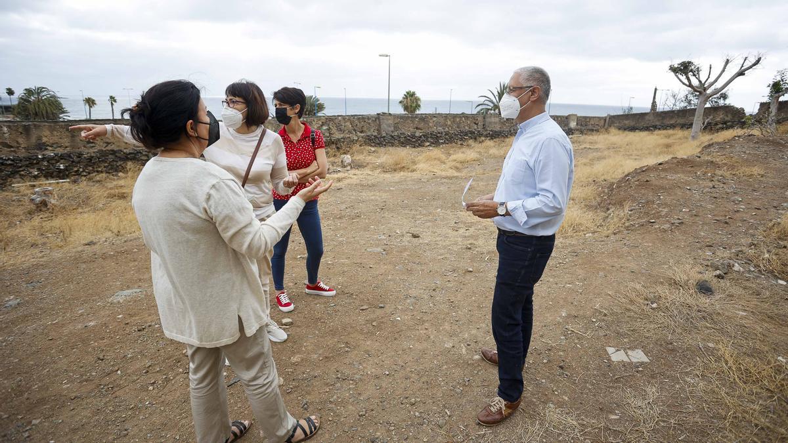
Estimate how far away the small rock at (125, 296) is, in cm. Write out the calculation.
Endpoints: (110, 301), (143, 289)
True size ≈ 33.3 cm
Size in pixels = sqrt((143 - 110)^2 + (301 - 289)^2) = 35 px
Focal length ≈ 390 px
Depth = focal length * true size / size in pixels = 390 * 33.3 / 35 = 371.1 cm
